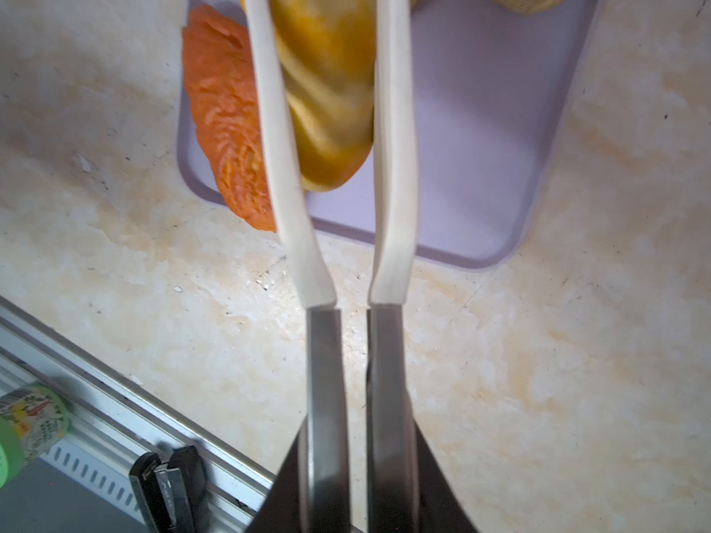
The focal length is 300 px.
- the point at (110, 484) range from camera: 31.0 cm
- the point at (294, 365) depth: 26.7 cm
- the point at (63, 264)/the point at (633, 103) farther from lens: The point at (63, 264)
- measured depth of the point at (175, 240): 25.6 cm
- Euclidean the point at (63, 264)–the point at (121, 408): 14.0 cm
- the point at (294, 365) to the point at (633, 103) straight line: 31.2 cm
